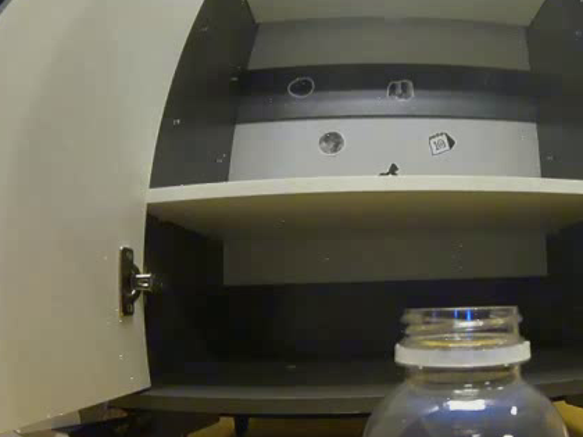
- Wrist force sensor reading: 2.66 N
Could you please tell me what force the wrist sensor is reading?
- 2.66 N
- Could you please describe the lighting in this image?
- Rather dim, with deep shadows on the lower level.
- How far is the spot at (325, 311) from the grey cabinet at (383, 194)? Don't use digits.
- Thirty-one centimetres.
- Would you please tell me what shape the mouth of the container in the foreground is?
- The mouth is round, with a threaded neck below it.
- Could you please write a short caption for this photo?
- A clear bottle stands in front of an open cabinet with a pale shelf and a few stickers inside.
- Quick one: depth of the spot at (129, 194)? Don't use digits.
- Forty centimetres.
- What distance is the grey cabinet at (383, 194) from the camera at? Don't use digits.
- Forty-two centimetres.
